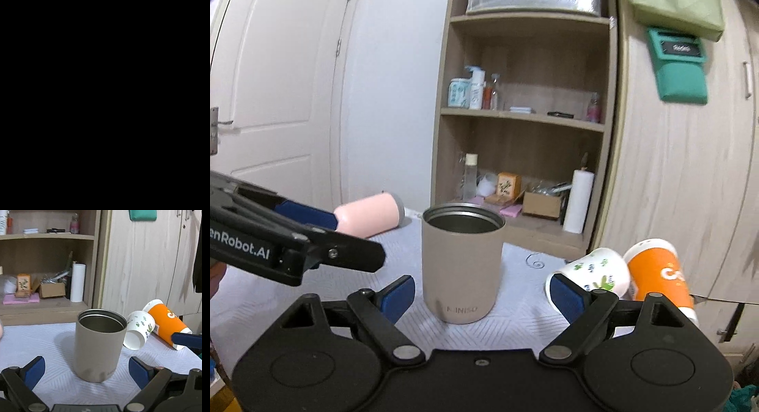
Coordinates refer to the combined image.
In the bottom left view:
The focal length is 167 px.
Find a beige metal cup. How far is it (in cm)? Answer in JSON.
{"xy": [98, 346], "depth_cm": 22.2}
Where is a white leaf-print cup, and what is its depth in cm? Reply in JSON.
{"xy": [139, 333], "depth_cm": 33.0}
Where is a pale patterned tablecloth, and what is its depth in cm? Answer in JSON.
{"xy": [43, 338], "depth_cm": 35.9}
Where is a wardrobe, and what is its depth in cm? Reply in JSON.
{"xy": [161, 260], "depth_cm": 67.4}
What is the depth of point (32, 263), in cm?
83.7
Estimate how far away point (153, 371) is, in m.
0.104
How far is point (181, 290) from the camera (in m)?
0.790
